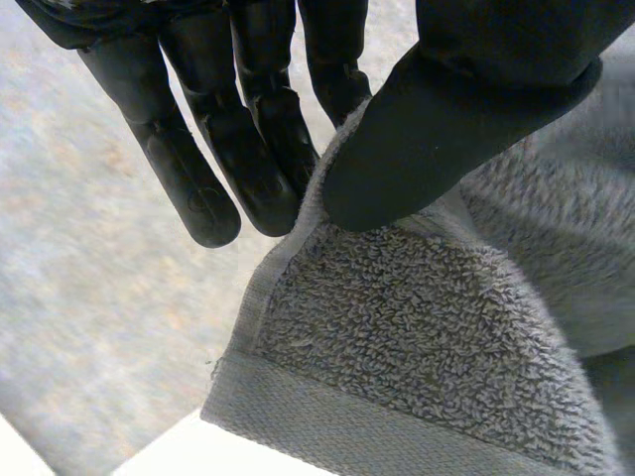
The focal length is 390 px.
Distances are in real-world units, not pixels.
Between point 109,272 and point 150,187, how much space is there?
0.14 meters

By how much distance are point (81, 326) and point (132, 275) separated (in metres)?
0.10

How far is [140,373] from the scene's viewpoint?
2.010ft

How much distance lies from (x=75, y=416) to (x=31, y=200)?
12.91 inches

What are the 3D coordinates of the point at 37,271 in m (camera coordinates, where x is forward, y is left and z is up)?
(0.560, 0.408, -0.044)

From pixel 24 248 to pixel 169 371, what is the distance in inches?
11.02

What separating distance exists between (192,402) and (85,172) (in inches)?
15.78

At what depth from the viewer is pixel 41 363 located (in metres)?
0.57

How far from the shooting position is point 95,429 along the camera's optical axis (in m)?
0.59

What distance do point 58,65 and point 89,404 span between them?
506 millimetres

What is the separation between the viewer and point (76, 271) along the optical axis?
0.58 metres

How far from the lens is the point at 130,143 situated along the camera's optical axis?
59.6 cm

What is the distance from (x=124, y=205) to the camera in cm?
59.6

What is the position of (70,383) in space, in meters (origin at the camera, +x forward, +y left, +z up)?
(0.580, 0.372, -0.214)

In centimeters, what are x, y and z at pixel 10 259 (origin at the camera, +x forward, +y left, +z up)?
(54.9, 43.8, -2.6)

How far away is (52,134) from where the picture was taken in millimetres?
560

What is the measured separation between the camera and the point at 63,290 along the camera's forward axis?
572 millimetres

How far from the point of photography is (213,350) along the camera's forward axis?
65.1 centimetres
